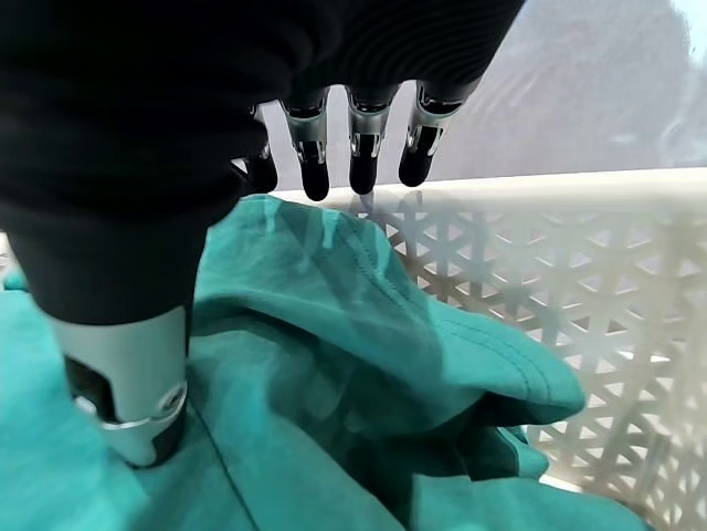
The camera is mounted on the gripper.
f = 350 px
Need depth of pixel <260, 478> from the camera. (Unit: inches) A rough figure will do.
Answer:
3 in
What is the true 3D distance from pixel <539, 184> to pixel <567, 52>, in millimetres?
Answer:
179 mm
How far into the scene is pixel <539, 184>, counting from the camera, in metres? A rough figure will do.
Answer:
0.16 m
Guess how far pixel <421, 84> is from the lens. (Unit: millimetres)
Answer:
107 mm
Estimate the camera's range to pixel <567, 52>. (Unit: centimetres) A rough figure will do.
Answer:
26 cm
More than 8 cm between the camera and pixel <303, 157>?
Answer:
yes
